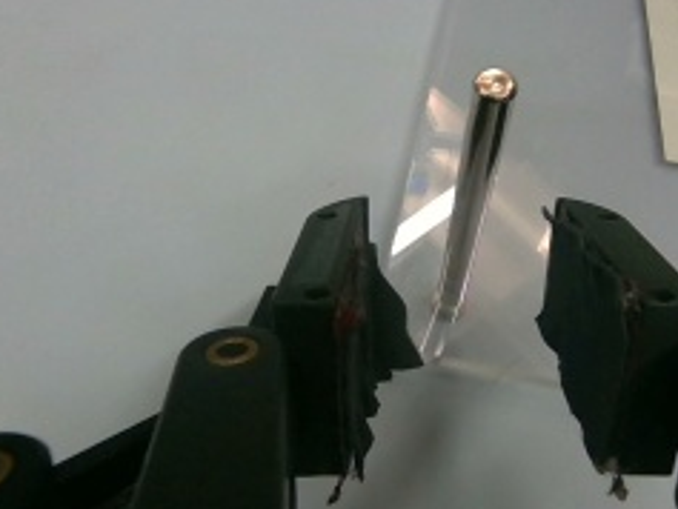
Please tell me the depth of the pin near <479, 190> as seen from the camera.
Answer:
4.0 inches, roughly.
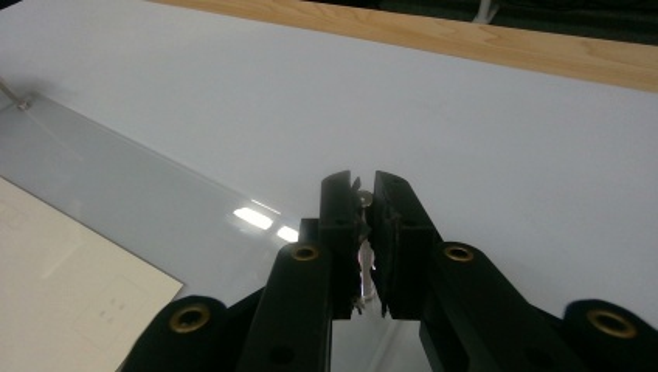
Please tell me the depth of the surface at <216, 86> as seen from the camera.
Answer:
10.2 inches, roughly.
